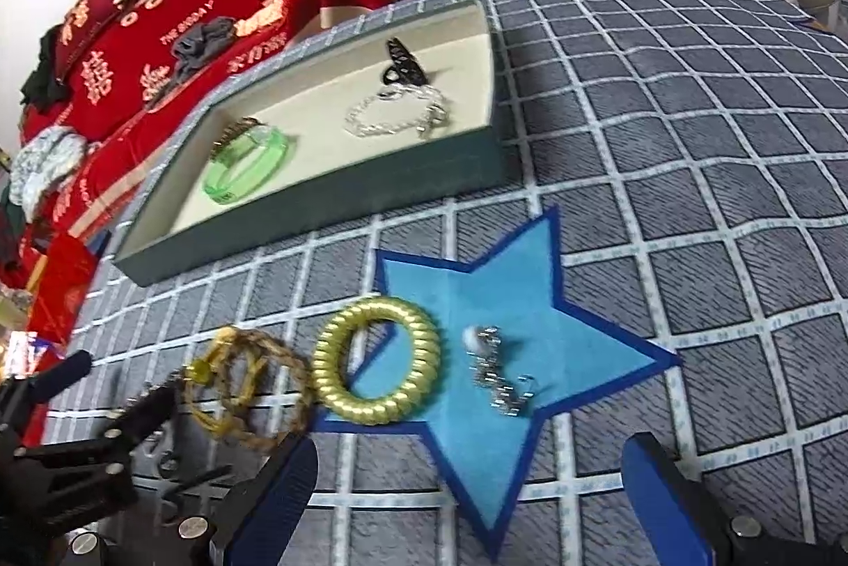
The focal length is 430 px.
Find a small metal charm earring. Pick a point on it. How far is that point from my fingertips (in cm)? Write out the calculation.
Where the fingertips would meet: pixel (469, 442), depth ≈ 12.9 cm
Small metal charm earring: pixel (480, 340), depth ≈ 15.0 cm
Forward = object depth − fingertip depth = 15.0 − 12.9 = 2.1 cm
Right of the fingertips ≈ 0.4 cm
Down from the fingertips ≈ -3.1 cm
Distance = √(forward² + right² + down²) = √(2.1² + 0.4² + (-3.1)²) = 3.8 cm
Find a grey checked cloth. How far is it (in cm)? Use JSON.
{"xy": [762, 208], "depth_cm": 15.1}
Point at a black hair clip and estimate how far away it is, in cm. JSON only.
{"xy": [406, 70], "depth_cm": 26.6}
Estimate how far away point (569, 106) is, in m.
0.219
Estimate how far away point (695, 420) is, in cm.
12.2
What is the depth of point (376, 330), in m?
0.177
